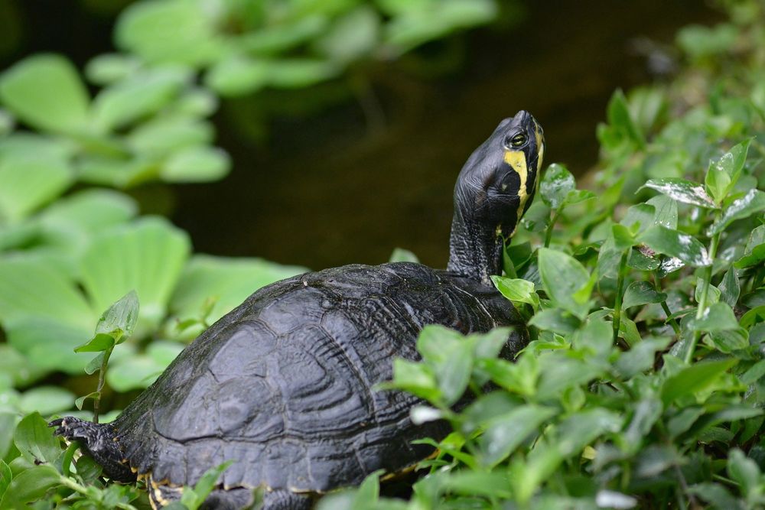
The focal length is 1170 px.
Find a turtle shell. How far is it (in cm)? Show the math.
Location: (306, 381)
Endpoints: (128, 458), (499, 296)
Span in pixels = √((499 - 128)² + (458 - 296)²) = 405 px
Real span ≈ 19.5 cm
Distance from the camera = focal length × real span / span in pixels = 1170 × 19.5 / 405 = 56.3 cm
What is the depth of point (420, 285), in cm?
62.2
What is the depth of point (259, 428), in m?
0.548
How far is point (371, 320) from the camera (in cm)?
58.7
